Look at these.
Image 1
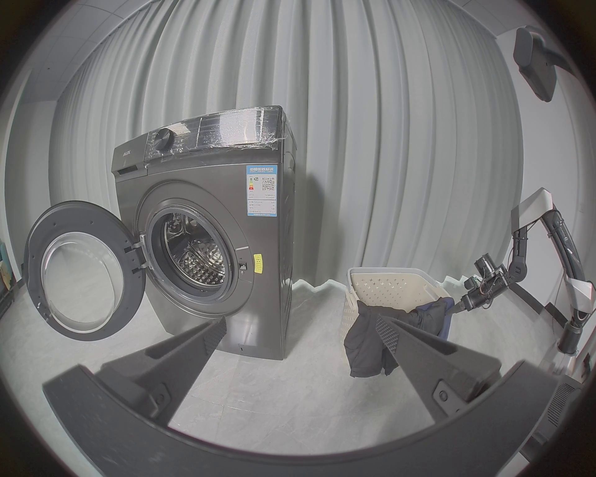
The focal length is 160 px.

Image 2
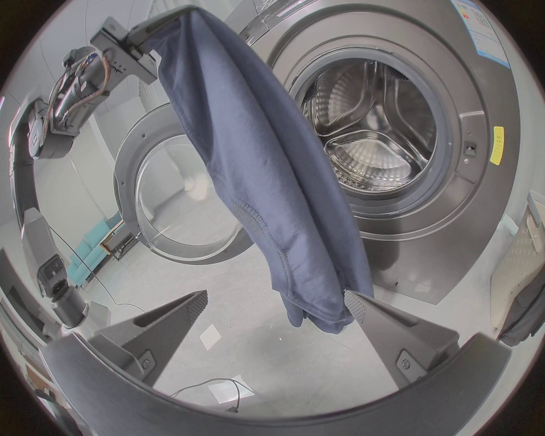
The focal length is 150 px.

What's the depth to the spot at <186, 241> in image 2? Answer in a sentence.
The spot at <186, 241> in image 2 lies at roughly 38.8 centimeters from the camera.
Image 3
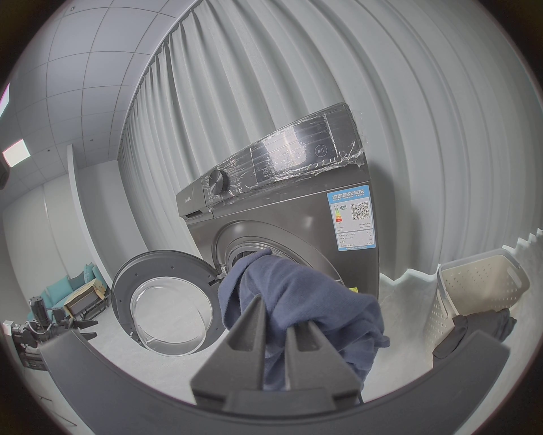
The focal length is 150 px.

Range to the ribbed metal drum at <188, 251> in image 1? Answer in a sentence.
The distance from the camera to the ribbed metal drum at <188, 251> in image 1 is 72.0 centimeters.
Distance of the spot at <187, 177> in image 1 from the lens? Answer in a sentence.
As far as I can tell, the spot at <187, 177> in image 1 is 32.9 centimeters from the camera.
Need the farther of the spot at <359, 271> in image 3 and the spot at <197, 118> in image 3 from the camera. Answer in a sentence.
Of the spot at <359, 271> in image 3 and the spot at <197, 118> in image 3, the more distant from the viewpoint is the spot at <197, 118> in image 3.
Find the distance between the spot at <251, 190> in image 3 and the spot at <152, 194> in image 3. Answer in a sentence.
The spot at <251, 190> in image 3 and the spot at <152, 194> in image 3 are 226.8 centimeters apart.
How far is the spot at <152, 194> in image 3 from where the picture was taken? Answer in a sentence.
The distance between the lens and the spot at <152, 194> in image 3 is 176.0 centimeters.
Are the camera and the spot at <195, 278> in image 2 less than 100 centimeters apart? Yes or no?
yes
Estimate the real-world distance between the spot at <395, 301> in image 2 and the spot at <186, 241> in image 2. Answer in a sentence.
The segment joining the spot at <395, 301> in image 2 and the spot at <186, 241> in image 2 has a length of 67.9 centimeters.
